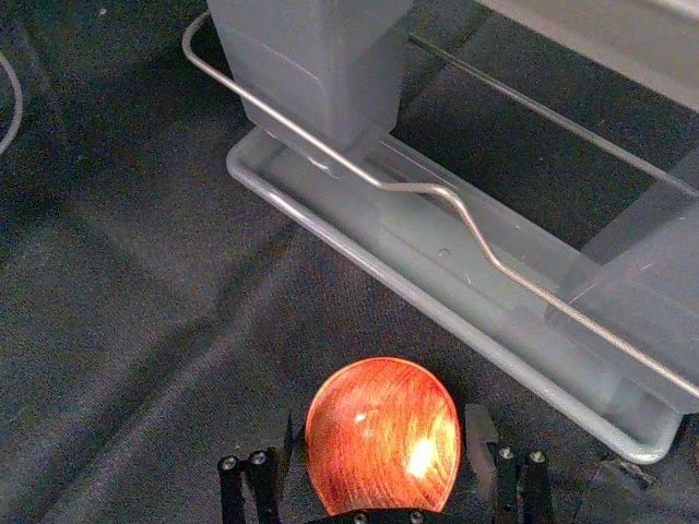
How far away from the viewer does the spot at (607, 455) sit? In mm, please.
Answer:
181
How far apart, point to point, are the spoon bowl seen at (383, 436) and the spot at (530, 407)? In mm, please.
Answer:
71
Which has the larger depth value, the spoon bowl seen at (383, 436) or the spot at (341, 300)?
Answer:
spot at (341, 300)
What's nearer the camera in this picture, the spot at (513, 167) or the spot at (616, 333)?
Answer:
spot at (616, 333)
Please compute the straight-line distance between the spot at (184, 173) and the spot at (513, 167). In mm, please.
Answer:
183
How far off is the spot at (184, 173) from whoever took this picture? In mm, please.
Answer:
235
